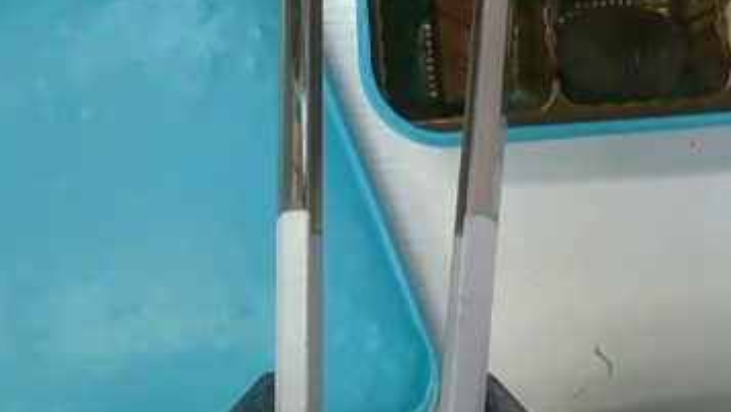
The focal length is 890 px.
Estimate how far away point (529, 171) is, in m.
0.271
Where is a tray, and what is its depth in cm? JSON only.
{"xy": [11, 138], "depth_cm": 28.3}
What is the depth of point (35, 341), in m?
0.296
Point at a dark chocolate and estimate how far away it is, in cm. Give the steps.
Position in the image: (619, 42)
Opposite edges: (557, 53), (686, 53)
Apparent span = 686 - 557 = 129 px
Real span ≈ 3.5 cm
Depth = focal length · real span / apparent span = 890 · 3.5 / 129 = 24.1 cm
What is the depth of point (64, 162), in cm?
28.3
